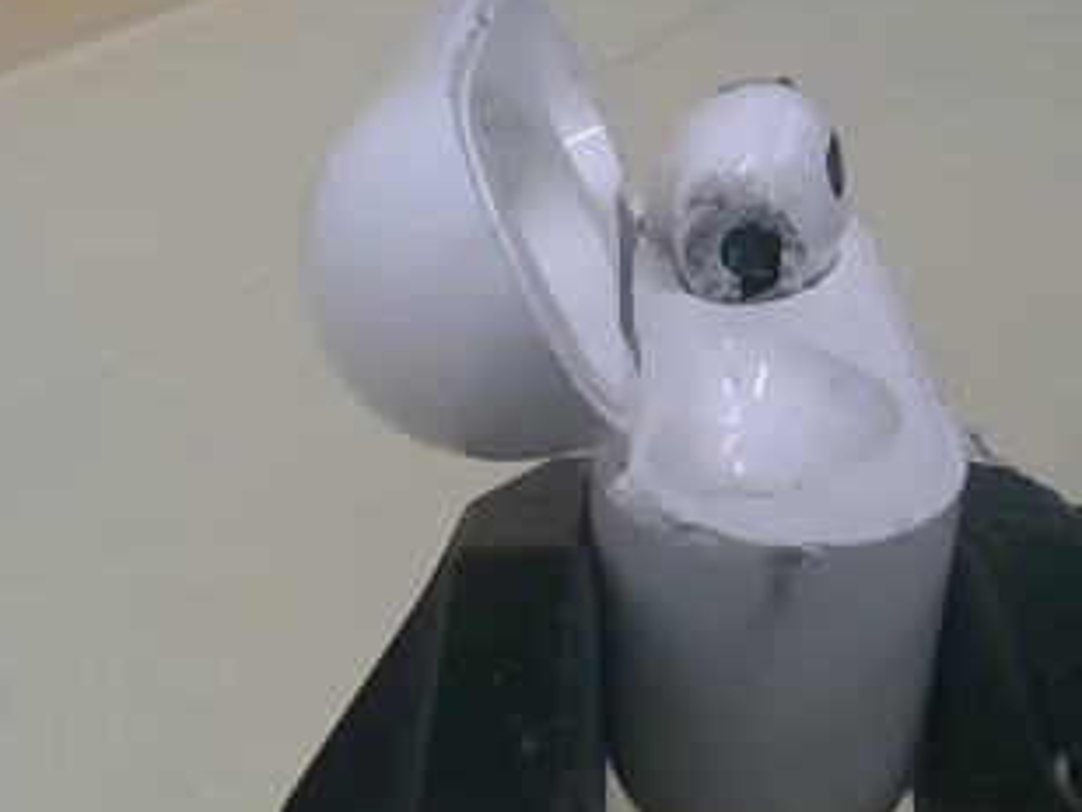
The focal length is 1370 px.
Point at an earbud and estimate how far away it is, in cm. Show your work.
Pixel: (747, 211)
Endpoints: (745, 85), (745, 299)
Size in pixels = 299 - 85 = 214 px
True size ≈ 1.4 cm
Distance = focal length × true size / size in pixels = 1370 × 1.4 / 214 = 9.0 cm
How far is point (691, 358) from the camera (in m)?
0.08
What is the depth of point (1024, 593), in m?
0.07
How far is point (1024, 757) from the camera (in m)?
0.06
